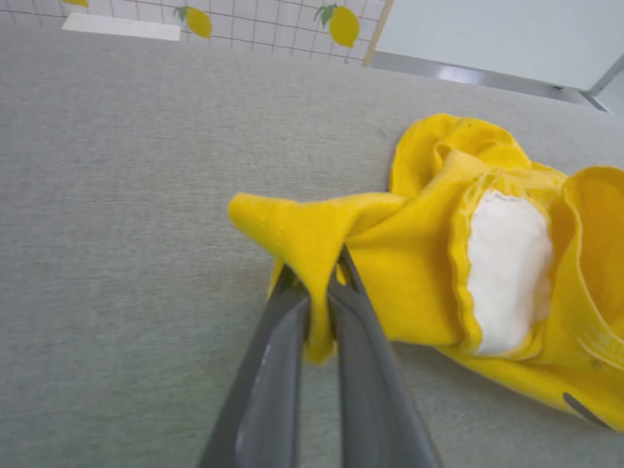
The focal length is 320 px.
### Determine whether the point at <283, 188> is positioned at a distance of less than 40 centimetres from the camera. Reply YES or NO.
YES

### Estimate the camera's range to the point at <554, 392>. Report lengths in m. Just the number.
0.14

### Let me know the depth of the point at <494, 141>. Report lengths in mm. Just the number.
229

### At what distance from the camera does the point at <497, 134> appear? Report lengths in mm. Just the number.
232

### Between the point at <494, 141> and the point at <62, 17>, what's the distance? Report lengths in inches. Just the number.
34

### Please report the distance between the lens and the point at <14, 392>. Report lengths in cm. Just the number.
11

